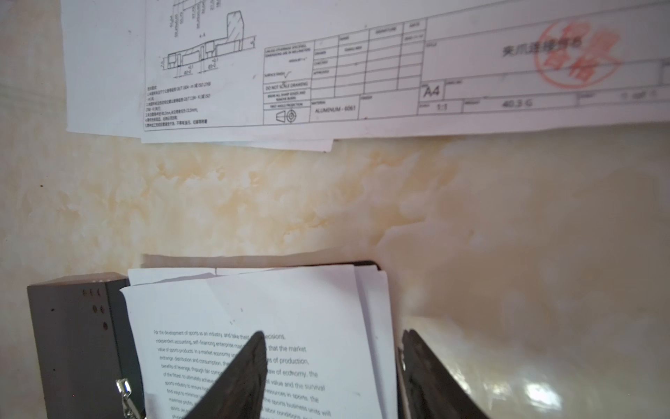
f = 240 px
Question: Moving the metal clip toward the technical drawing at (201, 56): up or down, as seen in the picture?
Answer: up

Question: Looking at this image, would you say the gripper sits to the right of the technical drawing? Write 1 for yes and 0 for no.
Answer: 1

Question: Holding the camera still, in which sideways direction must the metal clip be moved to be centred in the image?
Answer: right

